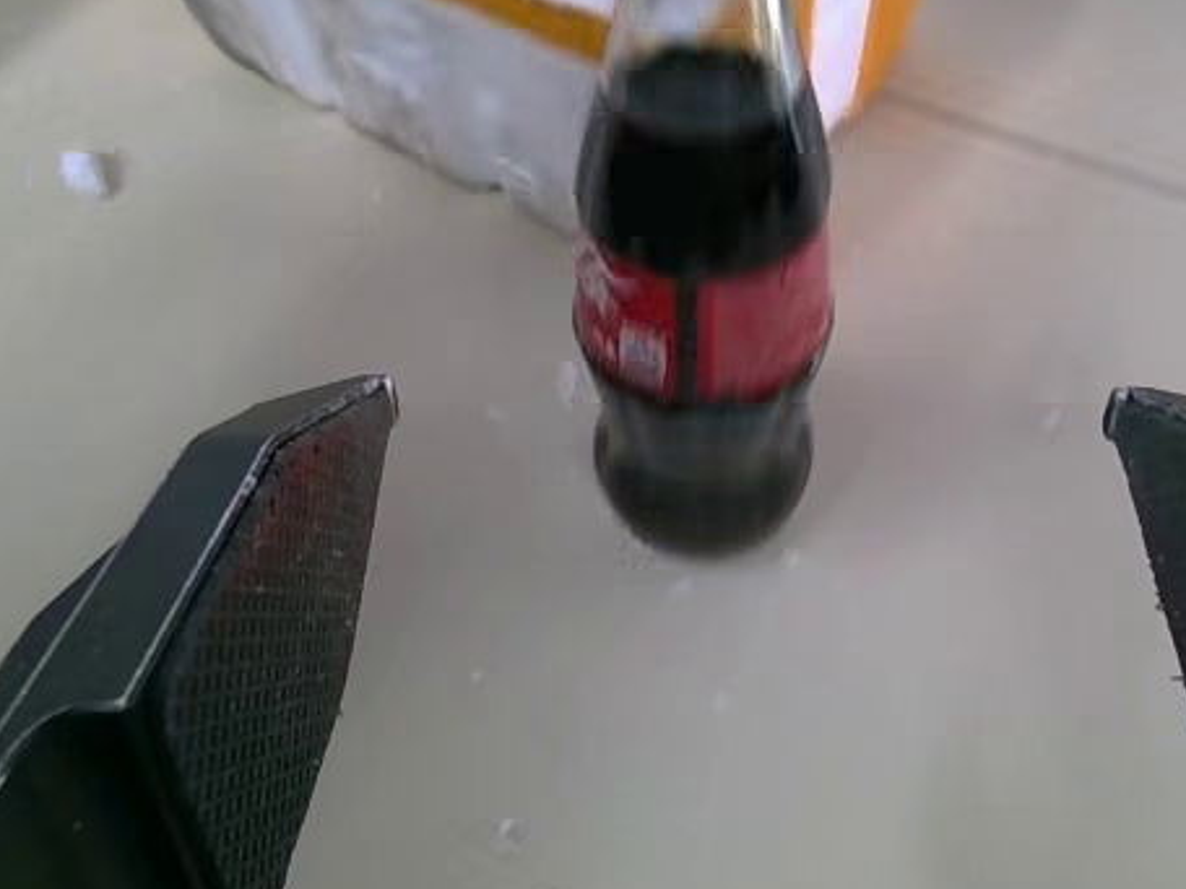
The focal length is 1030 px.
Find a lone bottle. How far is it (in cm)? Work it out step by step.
Location: (703, 245)
Endpoints: (578, 159), (828, 159)
Apparent size = 828 − 578 = 250 px
Physical size ≈ 4.6 cm
Depth = focal length × physical size ÷ apparent size = 1030 × 4.6 ÷ 250 = 19.0 cm
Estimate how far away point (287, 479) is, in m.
0.074
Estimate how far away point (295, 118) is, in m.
0.381
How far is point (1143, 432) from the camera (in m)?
0.095
